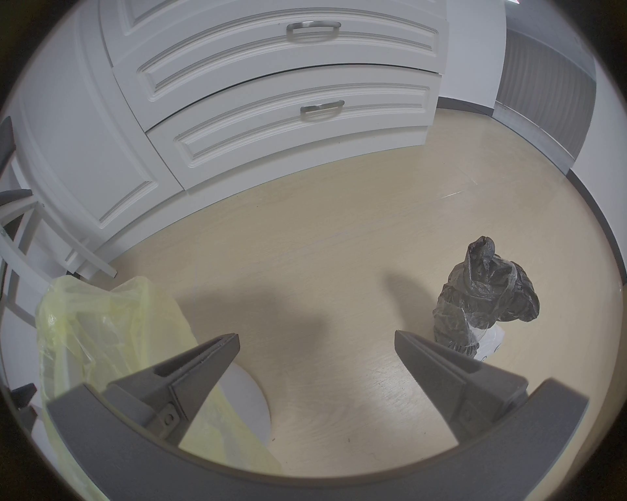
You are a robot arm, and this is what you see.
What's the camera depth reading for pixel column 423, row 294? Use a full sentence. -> The distance between the lens and pixel column 423, row 294 is 9.6 inches.
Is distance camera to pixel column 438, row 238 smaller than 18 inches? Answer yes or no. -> Yes.
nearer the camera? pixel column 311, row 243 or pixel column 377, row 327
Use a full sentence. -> Depth-wise, of pixel column 311, row 243 and pixel column 377, row 327, the nearer is pixel column 377, row 327.
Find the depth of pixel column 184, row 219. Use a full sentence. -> The camera is separated from pixel column 184, row 219 by 17.3 inches.
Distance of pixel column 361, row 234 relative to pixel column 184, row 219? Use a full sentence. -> distance from pixel column 184, row 219 to pixel column 361, row 234 is roughly 20.0 inches
